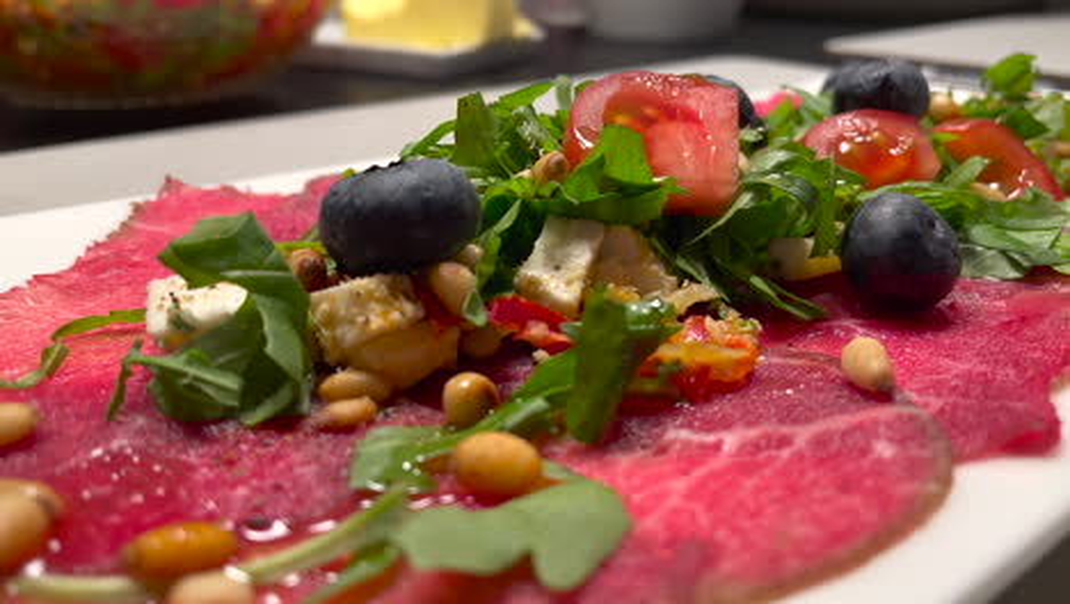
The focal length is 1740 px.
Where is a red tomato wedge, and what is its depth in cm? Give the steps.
Location: (668, 131)
Edges: (584, 90), (735, 165)
Size in the image = √((735 - 584)² + (165 - 90)²) = 169 px
Physical size ≈ 1.9 cm
Distance = focal length · physical size / size in the image = 1740 · 1.9 / 169 = 19.6 cm
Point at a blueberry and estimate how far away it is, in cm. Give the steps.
Location: (398, 216)
Edges: (321, 234), (478, 197)
Size in the image = √((478 - 321)² + (234 - 197)²) = 161 px
Physical size ≈ 1.7 cm
Distance = focal length · physical size / size in the image = 1740 · 1.7 / 161 = 18.4 cm
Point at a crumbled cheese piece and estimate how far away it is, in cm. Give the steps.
Location: (362, 314)
Edges: (316, 332), (412, 291)
Size in the image = √((412 - 316)² + (332 - 291)²) = 104 px
Physical size ≈ 1.0 cm
Distance = focal length · physical size / size in the image = 1740 · 1.0 / 104 = 16.7 cm
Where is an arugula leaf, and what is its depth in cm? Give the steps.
Location: (522, 534)
Edges: (398, 545), (629, 525)
Size in the image = √((629 - 398)² + (545 - 525)²) = 232 px
Physical size ≈ 2.0 cm
Distance = focal length · physical size / size in the image = 1740 · 2.0 / 232 = 15.0 cm
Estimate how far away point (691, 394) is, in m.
0.177
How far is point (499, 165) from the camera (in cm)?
20.5
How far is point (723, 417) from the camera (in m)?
0.172
